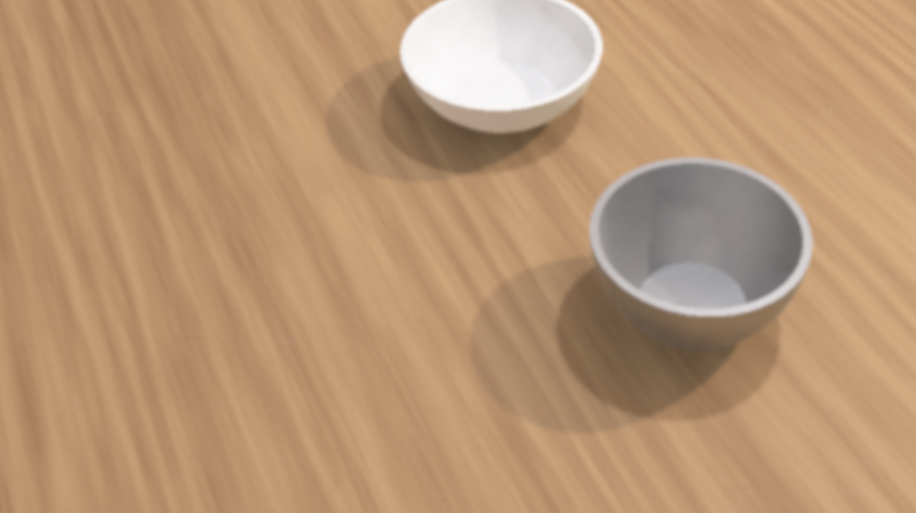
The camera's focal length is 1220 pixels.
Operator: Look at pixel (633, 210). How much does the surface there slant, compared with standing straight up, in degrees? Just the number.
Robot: 18
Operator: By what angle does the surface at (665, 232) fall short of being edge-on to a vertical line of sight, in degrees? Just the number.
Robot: 31
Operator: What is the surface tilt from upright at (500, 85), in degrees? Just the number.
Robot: 90
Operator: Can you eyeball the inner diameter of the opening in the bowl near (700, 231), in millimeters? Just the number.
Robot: 90
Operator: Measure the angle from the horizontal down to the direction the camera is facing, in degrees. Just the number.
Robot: 47
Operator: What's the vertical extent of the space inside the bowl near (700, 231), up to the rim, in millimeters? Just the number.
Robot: 47
